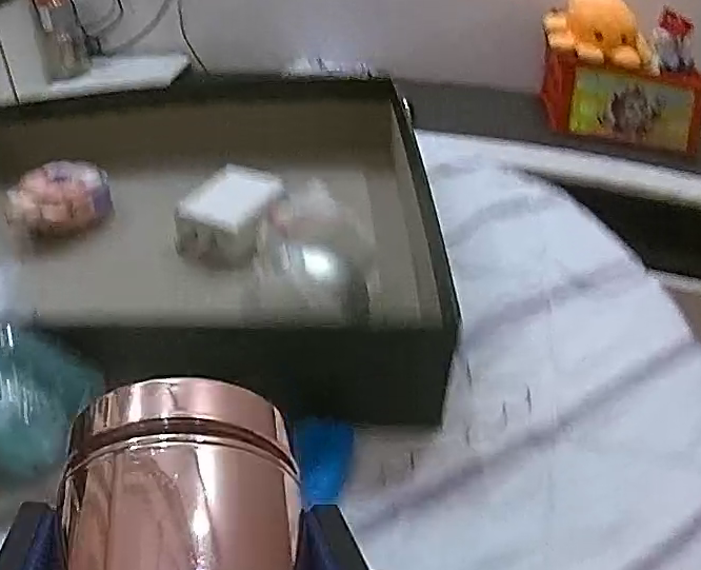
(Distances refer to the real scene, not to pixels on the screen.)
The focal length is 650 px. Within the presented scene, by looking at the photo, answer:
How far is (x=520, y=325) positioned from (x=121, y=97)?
0.283m

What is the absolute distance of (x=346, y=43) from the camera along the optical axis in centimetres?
138.0

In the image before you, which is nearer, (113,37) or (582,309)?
(582,309)

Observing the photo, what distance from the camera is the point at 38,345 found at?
201 millimetres

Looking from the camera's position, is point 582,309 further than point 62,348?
Yes

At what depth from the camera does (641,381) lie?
0.268m

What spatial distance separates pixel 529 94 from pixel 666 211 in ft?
1.331

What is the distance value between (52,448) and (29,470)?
29 millimetres

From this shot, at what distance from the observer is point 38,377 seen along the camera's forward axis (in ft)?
0.643

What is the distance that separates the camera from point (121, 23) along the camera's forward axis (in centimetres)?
139.0

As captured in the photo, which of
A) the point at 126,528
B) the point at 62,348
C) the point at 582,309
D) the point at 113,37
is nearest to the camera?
the point at 126,528

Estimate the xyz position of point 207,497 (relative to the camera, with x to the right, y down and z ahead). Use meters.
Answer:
(-0.021, 0.032, 0.092)

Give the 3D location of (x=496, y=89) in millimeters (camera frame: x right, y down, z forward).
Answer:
(338, -428, 1374)

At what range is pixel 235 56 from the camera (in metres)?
1.426

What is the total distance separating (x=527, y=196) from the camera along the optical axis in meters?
0.380

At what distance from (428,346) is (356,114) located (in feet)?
0.742

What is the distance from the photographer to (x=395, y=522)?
21.4 centimetres
